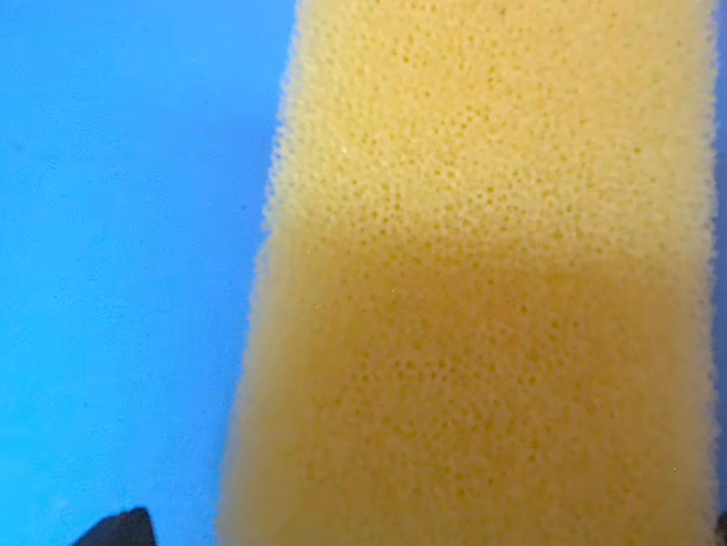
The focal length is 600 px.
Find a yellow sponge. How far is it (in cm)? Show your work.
Pixel: (471, 461)
Edges: (258, 264), (710, 264)
Size in pixels = 710 − 258 = 452 px
Physical size ≈ 7.0 cm
Depth = focal length × physical size ÷ size in pixels = 600 × 7.0 ÷ 452 = 9.3 cm
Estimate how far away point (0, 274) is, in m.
0.132
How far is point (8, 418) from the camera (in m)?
0.124
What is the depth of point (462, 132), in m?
0.099
